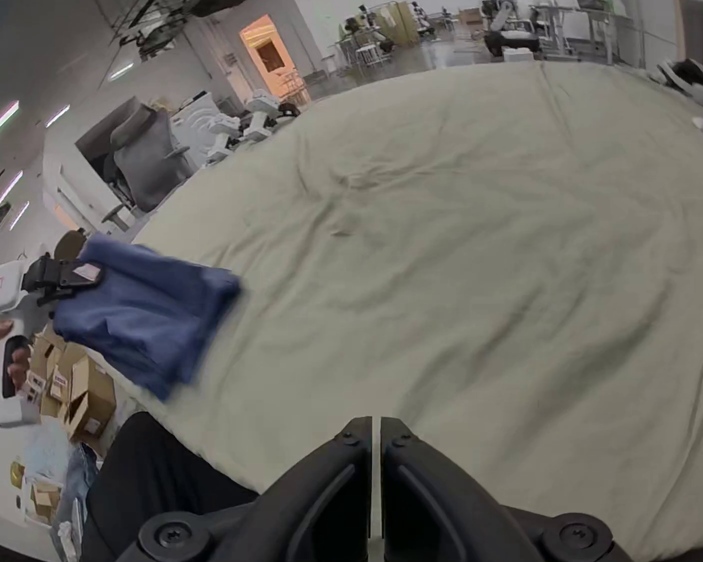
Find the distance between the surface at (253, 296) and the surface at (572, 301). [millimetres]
Estimated: 299 mm.
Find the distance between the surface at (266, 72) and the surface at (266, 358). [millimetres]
Estimated: 8163 mm.
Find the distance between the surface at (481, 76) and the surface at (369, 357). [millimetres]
Estimated: 784 mm.
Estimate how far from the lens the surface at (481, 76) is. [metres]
0.580 m.
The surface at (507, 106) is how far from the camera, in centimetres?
Close to 39.7 cm.
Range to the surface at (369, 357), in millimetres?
Its depth is about 200 mm.
